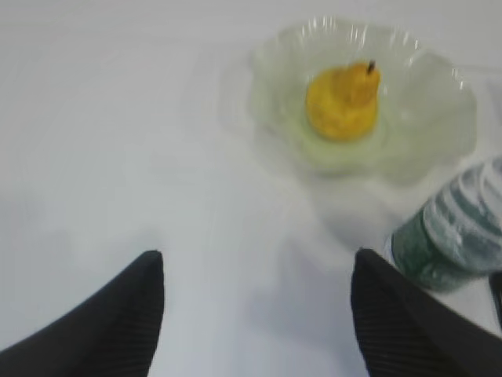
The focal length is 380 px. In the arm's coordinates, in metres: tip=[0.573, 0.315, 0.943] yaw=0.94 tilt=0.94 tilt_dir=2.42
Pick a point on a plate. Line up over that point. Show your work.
Plate: at (439, 103)
Going straight down, the gripper lands at: (224, 358)
Error right in the image ≈ 0.202 m
Error up in the image ≈ 0.232 m
Image right, in the arm's axes = (cos(yaw), sin(yaw)) = (cos(0.94), sin(0.94)) = (0.590, 0.808)
Image up, in the arm's axes = (-sin(yaw), cos(yaw)) = (-0.808, 0.590)
Move = error right · image right + error up · image up = 0.202 · (0.590, 0.808) + 0.232 · (-0.808, 0.590) = (-0.068, 0.300) m
Target = tip + move = (0.573, 0.315) + (-0.068, 0.300) = (0.505, 0.615) m
Length of the move = √((-0.068)² + 0.300²) = 0.308 m
Already lined up (within 0.02 m)? 0.308 ≥ 0.02, so no
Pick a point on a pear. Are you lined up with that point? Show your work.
Pear: at (343, 101)
Going straight down, the gripper lands at: (224, 358)
Error right in the image ≈ 0.093 m
Error up in the image ≈ 0.203 m
Image right, in the arm's axes = (cos(yaw), sin(yaw)) = (cos(0.94), sin(0.94)) = (0.590, 0.808)
Image up, in the arm's axes = (-sin(yaw), cos(yaw)) = (-0.808, 0.590)
Move = error right · image right + error up · image up = 0.093 · (0.590, 0.808) + 0.203 · (-0.808, 0.590) = (-0.109, 0.195) m
Target = tip + move = (0.573, 0.315) + (-0.109, 0.195) = (0.464, 0.510) m
Length of the move = √((-0.109)² + 0.195²) = 0.223 m
Lined up (within 0.02 m)? 0.223 ≥ 0.02, so no
